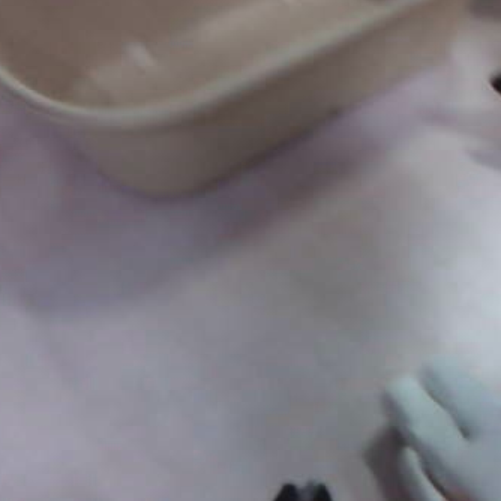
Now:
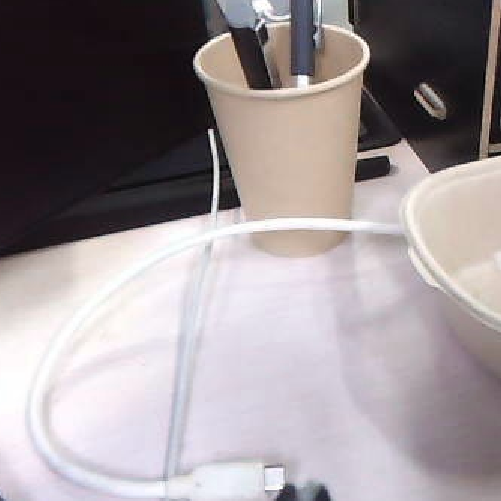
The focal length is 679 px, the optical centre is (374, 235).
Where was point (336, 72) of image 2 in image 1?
out of view
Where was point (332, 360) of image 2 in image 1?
out of view
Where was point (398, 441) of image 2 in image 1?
[5, 289]
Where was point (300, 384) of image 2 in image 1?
out of view
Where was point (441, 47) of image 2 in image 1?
out of view
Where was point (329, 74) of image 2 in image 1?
out of view
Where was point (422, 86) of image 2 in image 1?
out of view
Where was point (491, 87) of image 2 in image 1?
out of view
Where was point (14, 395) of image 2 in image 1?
out of view
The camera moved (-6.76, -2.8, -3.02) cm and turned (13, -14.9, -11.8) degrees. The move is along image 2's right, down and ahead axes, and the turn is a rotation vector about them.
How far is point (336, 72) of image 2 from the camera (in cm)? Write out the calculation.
Same point in image 1: out of view, so can't triangulate
Depth ≈ 32.2 cm
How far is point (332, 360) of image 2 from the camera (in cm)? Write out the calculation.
Same point in image 1: out of view, so can't triangulate
Depth ≈ 27.4 cm
